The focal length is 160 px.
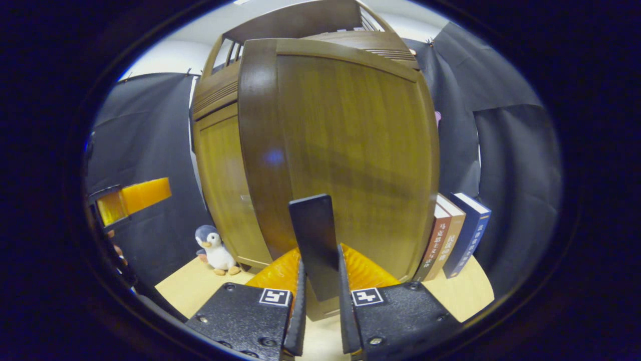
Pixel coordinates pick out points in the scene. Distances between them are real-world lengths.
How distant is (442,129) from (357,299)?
3.322ft

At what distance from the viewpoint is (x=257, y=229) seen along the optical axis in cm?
35.9

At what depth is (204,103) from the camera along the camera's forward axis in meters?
0.30

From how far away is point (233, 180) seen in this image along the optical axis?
1.084 feet

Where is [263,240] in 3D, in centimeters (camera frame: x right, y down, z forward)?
(-14.9, 16.3, 36.9)

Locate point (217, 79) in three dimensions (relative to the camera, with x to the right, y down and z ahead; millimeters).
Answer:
(-284, -323, 276)

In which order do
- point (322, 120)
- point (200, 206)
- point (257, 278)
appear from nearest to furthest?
point (257, 278) → point (322, 120) → point (200, 206)

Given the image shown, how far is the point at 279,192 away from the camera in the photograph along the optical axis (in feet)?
0.43

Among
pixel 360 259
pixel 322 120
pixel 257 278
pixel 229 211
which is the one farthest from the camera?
pixel 229 211

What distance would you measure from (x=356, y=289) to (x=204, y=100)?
1.763 ft

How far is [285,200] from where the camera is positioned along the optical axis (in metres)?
0.14

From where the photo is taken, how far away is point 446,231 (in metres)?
0.28

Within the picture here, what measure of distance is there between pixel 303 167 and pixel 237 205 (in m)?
0.30

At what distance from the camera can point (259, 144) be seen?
118 mm

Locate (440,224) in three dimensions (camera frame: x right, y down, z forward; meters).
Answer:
(0.268, 0.102, 0.276)

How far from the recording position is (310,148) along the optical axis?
140 mm

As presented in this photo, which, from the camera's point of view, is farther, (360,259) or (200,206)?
(200,206)

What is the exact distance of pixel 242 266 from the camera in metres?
0.45

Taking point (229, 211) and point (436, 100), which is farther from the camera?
point (436, 100)

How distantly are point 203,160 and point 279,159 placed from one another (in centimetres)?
35.7

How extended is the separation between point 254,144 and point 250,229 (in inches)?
12.84

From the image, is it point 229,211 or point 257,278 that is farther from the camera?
point 229,211

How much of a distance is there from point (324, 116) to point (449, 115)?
972 mm
